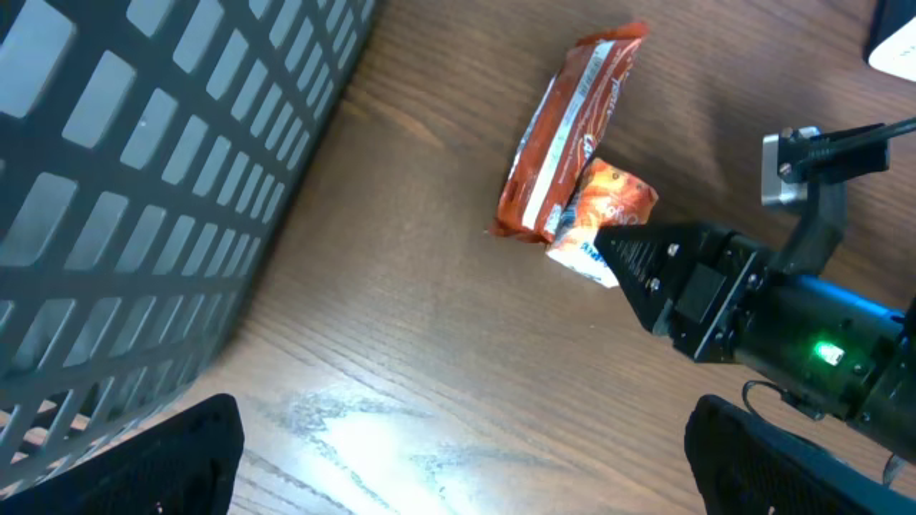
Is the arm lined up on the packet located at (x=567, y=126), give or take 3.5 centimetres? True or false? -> false
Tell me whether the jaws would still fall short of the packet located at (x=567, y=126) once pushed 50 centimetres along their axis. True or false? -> false
